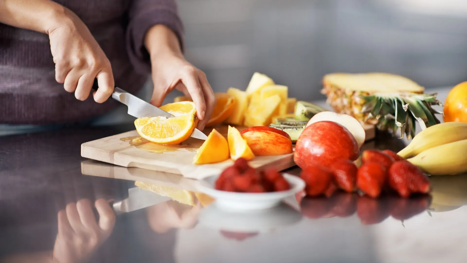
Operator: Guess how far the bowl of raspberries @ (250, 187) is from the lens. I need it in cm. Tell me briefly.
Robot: Roughly 71.4 centimetres from the viewpoint.
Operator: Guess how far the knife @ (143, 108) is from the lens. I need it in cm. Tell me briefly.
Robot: Roughly 101.6 centimetres from the viewpoint.
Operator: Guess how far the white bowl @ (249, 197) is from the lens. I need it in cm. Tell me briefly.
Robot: Roughly 70.7 centimetres from the viewpoint.
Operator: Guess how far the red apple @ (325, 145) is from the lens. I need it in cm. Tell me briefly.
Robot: Roughly 84.2 centimetres from the viewpoint.
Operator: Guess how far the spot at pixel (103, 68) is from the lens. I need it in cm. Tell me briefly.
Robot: Roughly 98.8 centimetres from the viewpoint.
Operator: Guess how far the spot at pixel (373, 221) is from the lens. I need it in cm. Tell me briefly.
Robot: Roughly 72.5 centimetres from the viewpoint.
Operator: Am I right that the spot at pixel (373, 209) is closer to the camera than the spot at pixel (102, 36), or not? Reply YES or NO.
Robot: YES
